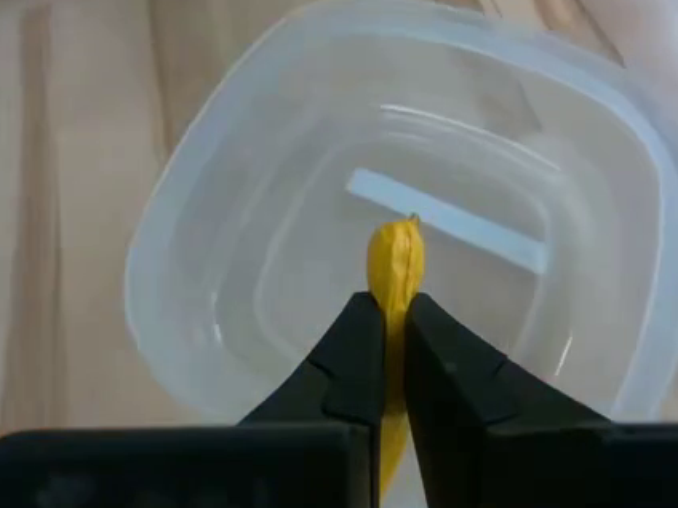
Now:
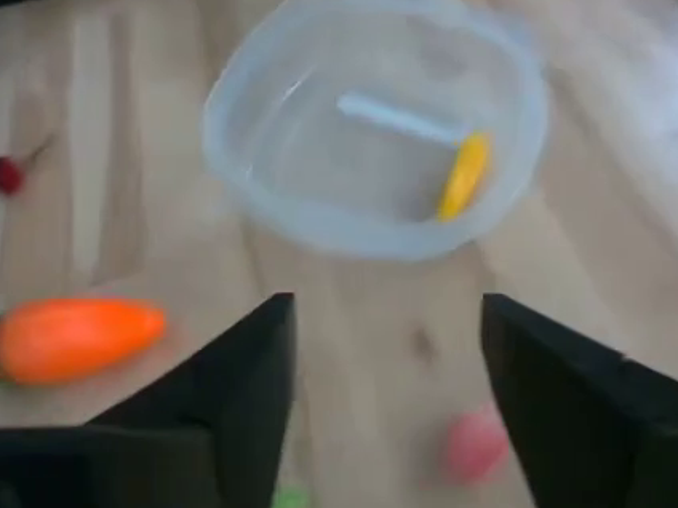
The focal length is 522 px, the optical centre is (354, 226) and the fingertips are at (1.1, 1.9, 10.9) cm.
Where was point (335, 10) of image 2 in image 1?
[342, 39]
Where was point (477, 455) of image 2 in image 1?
out of view
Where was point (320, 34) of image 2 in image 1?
[320, 73]
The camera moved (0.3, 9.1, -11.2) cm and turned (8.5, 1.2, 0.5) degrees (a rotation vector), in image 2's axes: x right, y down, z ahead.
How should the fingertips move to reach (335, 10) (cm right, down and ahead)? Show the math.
Same point in image 1: (342, 39)
Lens distortion: small
Corrected for the turn = (342, 39) rotated by (-8.5, -1.2, -0.5) degrees = (331, 123)
Parallax in y = 123 − 10 = 113 px
Pixels from centre = 123 − 226 = -103 px
Depth = (focal length × move down − pixels from centre × move ahead) ÷ parallax = (522 × 9.1 − (-103) × (-11.2)) ÷ 113 = (4750.2 − 1153.6) ÷ 113 = 3596.6 ÷ 113 = 31.8 cm
Right of the camera = (x − centre x) × depth ÷ focal length = (335 − 354) × 31.8 ÷ 522 = -1.2 cm
Down from the camera = (y − centre y) × depth ÷ focal length = (10 − 226) × 31.8 ÷ 522 = -13.2 cm
Offset = (right, down, depth) − fingertips = (-1.2, -13.2, 31.8) − (1.1, 1.9, 10.9) = (-2.3, -15.1, 20.9) cm
If I closed now, would that point be between the fingertips? no
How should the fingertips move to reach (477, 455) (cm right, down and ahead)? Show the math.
Same point in image 1: out of view, so can't triangulate
Depth by eye ≈ 22.4 cm
Right of the camera = (x − centre x) × depth ÷ focal length = (477 − 354) × 22.4 ÷ 522 = 5.3 cm
Down from the camera = (y − centre y) × depth ÷ focal length = (455 − 226) × 22.4 ÷ 522 = 9.8 cm
Offset = (right, down, depth) − fingertips = (5.3, 9.8, 22.4) − (1.1, 1.9, 10.9) = (4.2, 7.9, 11.5) cm
If I closed now, would that point be between the fingertips? no
